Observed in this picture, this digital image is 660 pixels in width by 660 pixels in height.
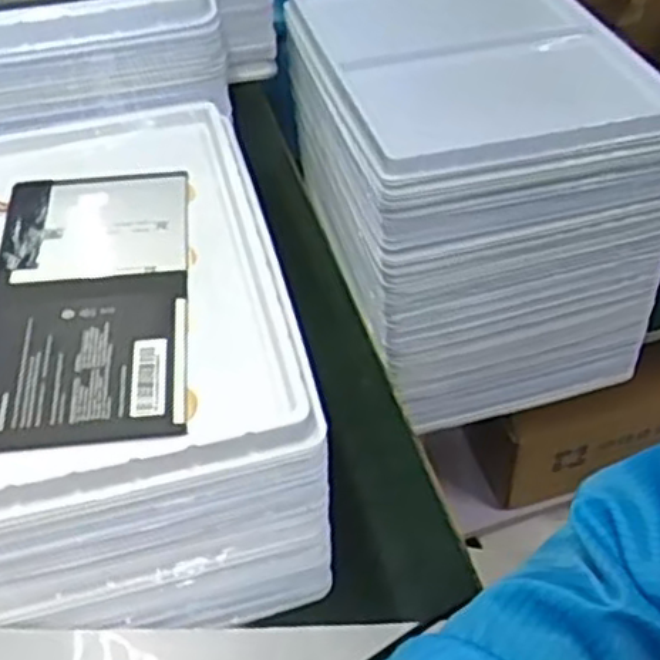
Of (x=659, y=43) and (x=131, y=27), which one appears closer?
(x=131, y=27)

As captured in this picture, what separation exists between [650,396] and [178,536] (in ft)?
2.846

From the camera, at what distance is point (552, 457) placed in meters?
1.160

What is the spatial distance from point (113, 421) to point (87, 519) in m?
0.042

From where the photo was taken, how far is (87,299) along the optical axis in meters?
0.447

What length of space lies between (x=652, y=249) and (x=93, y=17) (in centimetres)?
47.3

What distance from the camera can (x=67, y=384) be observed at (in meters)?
0.412

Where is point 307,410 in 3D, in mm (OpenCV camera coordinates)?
(-9, 35, 398)

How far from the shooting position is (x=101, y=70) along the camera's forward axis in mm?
518

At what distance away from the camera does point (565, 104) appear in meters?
0.721

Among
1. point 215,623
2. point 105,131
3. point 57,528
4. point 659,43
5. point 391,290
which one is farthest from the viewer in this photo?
point 659,43

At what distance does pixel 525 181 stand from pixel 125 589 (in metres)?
0.395

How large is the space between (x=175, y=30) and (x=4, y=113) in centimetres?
10.6

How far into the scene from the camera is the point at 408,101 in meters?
0.703

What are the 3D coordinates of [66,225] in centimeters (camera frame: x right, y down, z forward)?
(-13.7, -5.4, 48.4)

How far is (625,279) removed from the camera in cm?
76.2

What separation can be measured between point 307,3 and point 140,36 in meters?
0.352

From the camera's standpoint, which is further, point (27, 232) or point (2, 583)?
point (27, 232)

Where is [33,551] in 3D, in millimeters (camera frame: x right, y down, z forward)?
(-126, 94, 398)

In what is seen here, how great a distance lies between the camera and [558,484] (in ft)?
3.903

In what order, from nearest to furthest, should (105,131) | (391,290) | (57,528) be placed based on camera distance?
(57,528)
(105,131)
(391,290)

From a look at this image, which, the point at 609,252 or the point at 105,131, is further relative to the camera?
the point at 609,252

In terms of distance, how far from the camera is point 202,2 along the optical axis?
1.681ft
